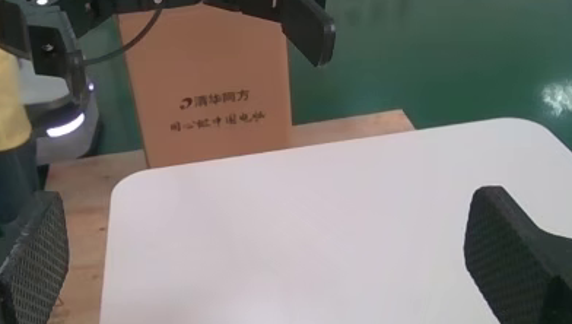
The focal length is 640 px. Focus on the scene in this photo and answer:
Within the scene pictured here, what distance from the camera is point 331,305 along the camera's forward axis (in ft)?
2.189

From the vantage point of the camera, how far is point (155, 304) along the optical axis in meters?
0.678

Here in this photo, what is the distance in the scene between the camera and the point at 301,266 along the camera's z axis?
0.717 m

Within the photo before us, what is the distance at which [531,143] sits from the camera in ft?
2.935

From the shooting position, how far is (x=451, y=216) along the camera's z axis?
0.777 metres
